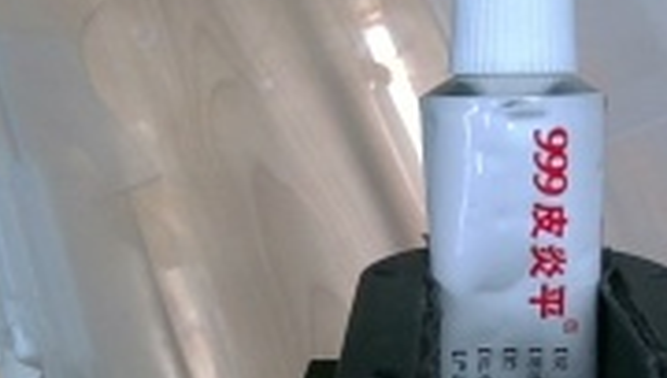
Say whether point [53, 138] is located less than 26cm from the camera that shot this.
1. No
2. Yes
1.
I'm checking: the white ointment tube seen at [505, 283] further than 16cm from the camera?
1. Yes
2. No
2.
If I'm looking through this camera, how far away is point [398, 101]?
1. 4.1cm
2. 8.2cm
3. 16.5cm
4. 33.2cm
4.
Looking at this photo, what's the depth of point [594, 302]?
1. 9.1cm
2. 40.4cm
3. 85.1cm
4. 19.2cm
1.
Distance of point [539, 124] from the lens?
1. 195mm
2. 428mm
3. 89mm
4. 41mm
3.
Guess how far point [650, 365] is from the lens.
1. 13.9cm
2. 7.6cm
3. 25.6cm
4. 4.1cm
2.
